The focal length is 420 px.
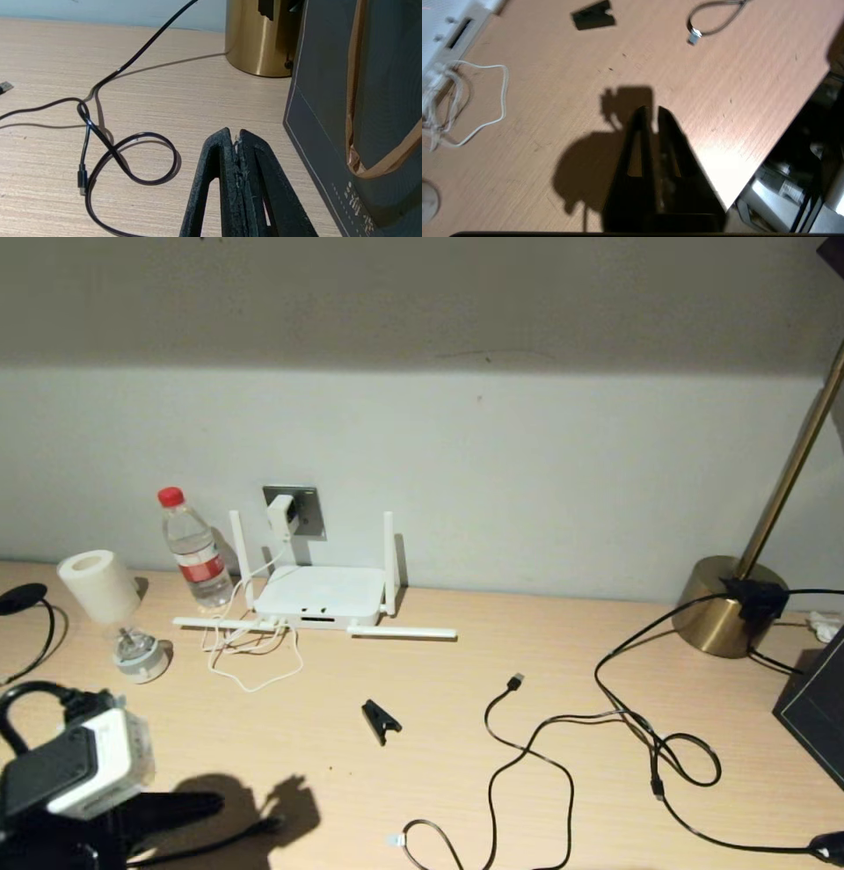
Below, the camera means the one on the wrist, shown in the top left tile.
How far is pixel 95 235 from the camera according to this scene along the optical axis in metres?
0.361

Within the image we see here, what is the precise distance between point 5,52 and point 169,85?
0.822 ft

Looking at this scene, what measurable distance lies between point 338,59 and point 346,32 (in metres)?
0.026

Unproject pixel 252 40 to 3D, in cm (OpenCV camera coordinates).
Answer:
(5.4, -10.0, 55.4)

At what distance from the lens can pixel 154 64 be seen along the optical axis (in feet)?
1.937

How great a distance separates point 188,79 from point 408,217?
0.348 m

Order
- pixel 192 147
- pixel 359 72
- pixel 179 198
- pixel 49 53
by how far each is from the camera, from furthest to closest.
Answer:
1. pixel 49 53
2. pixel 192 147
3. pixel 179 198
4. pixel 359 72

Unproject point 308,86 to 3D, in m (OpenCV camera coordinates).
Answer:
(0.095, -0.030, 0.417)

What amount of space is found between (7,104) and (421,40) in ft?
1.472

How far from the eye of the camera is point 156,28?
2.213ft

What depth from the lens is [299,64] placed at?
43.2cm

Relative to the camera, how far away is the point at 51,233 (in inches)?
14.17

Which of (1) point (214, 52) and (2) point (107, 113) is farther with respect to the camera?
(1) point (214, 52)

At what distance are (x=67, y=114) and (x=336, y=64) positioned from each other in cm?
31.0

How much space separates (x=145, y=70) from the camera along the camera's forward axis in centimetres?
57.7

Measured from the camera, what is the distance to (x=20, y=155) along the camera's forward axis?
43.6cm

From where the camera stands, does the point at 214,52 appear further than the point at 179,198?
Yes

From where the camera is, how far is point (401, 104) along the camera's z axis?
27.1 centimetres

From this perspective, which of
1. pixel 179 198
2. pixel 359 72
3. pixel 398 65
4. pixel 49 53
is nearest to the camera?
pixel 398 65

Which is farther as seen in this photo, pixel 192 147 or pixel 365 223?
pixel 192 147

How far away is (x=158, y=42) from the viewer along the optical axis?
0.641 meters

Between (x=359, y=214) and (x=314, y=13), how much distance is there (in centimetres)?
17.9

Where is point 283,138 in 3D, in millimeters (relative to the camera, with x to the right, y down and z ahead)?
(82, 24, 481)
